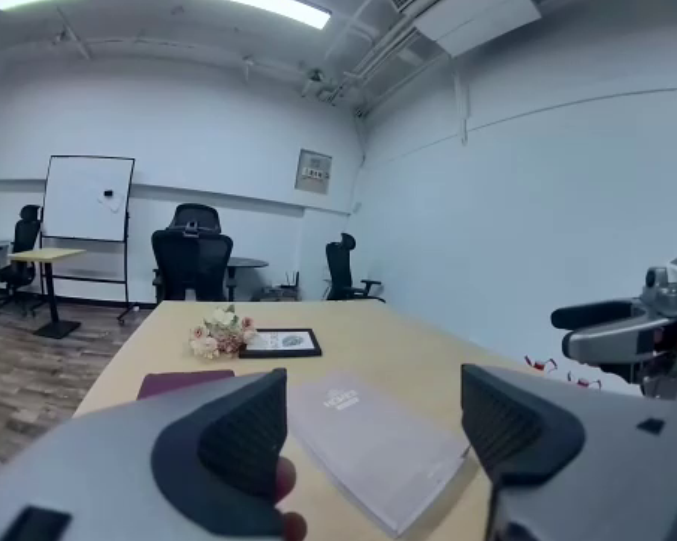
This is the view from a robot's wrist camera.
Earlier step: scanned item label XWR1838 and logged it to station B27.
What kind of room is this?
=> It looks like an office or workroom with white walls.
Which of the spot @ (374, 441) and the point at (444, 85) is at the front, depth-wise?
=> the spot @ (374, 441)
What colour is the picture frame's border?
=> The picture frame's border is black.
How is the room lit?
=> By a bright overhead ceiling light.
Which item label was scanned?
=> The scanned item label was XWR1838.
